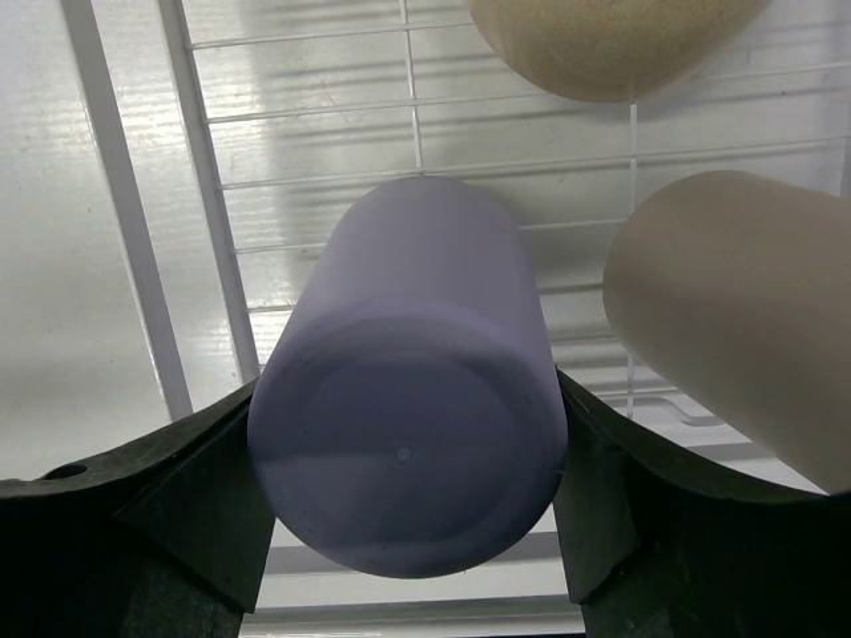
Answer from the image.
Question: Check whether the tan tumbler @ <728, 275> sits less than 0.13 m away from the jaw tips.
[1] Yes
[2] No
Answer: [1] Yes

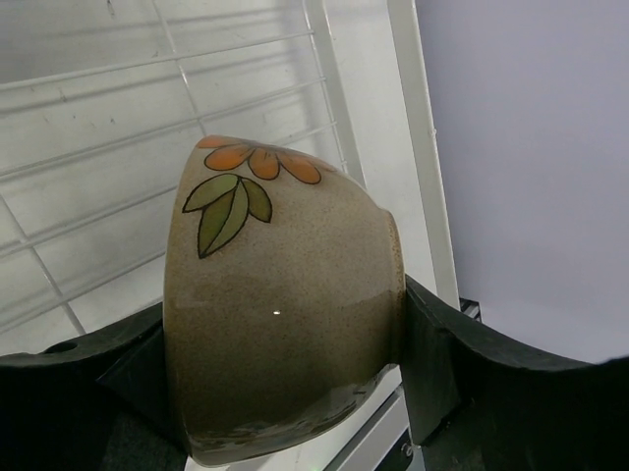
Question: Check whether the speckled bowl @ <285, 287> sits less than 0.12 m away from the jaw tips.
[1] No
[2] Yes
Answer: [2] Yes

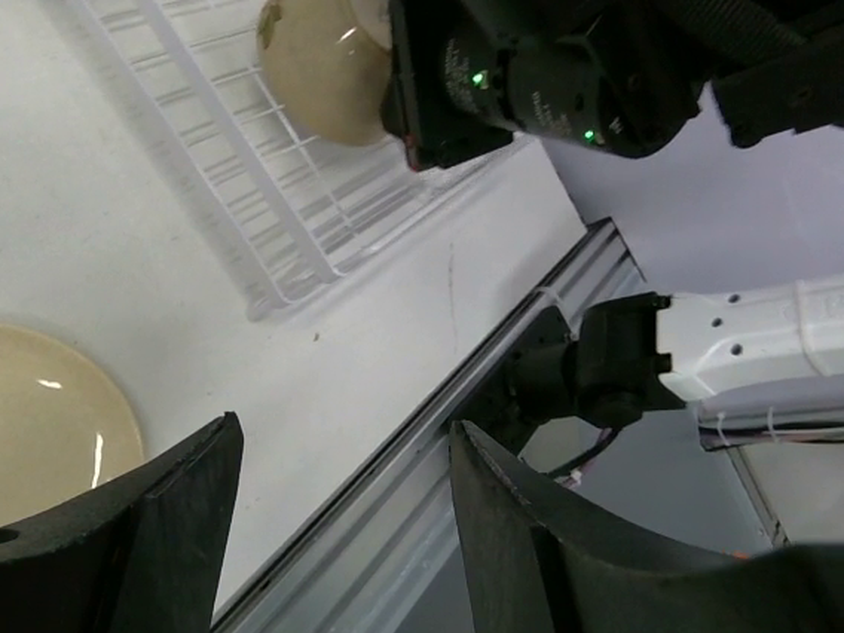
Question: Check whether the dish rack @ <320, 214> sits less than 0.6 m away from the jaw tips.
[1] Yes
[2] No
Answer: [1] Yes

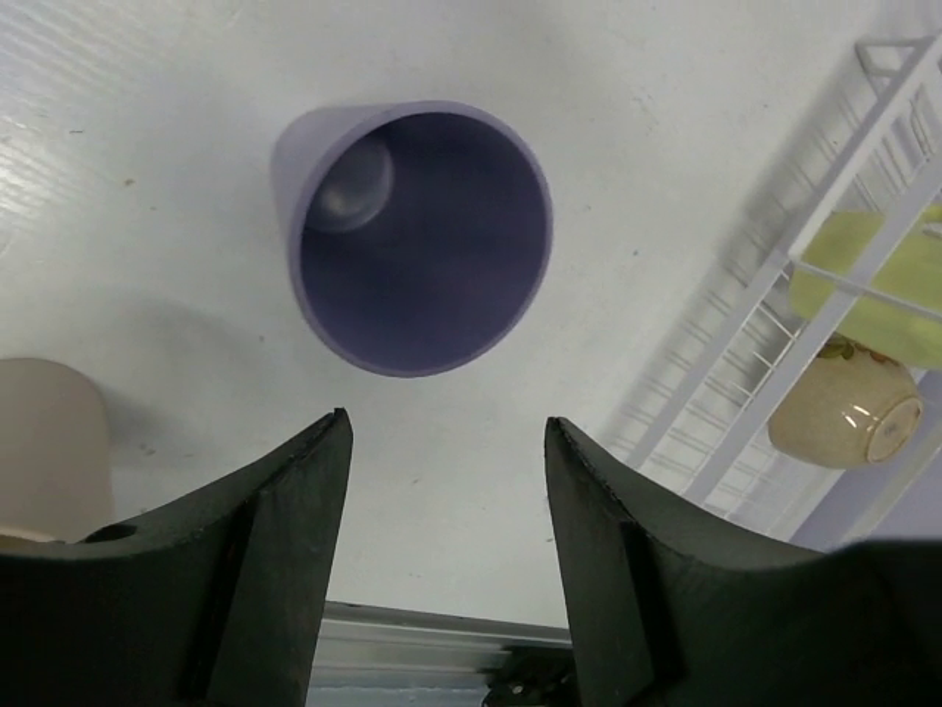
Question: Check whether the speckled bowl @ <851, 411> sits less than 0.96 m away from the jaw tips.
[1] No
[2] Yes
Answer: [2] Yes

